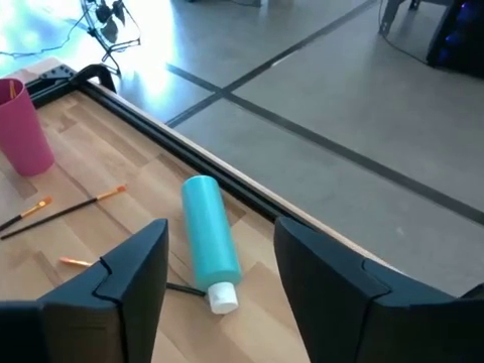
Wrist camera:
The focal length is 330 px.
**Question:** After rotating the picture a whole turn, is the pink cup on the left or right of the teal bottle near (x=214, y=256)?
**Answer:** left

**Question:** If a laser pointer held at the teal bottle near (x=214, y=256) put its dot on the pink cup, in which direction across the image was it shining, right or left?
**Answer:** left

